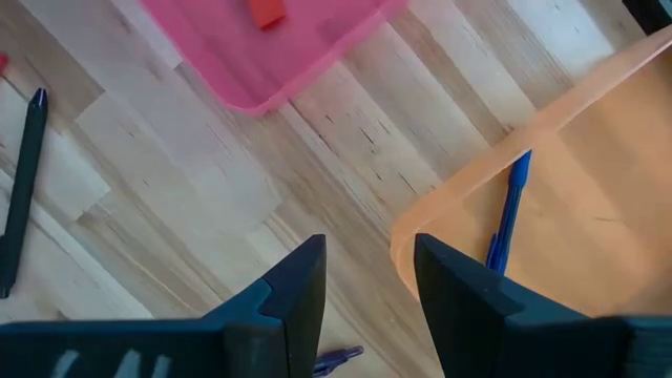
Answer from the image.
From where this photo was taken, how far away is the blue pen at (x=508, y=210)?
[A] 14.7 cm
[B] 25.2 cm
[B] 25.2 cm

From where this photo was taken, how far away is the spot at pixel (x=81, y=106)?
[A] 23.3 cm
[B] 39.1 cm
[A] 23.3 cm

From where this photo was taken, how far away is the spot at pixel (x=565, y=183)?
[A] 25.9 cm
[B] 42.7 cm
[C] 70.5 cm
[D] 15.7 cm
[A] 25.9 cm

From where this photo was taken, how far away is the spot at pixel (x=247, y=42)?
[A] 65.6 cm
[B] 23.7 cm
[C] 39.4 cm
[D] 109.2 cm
[B] 23.7 cm

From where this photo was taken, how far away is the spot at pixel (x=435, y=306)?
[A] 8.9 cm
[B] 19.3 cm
[A] 8.9 cm

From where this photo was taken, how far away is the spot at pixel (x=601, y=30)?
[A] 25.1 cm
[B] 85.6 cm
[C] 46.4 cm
[A] 25.1 cm

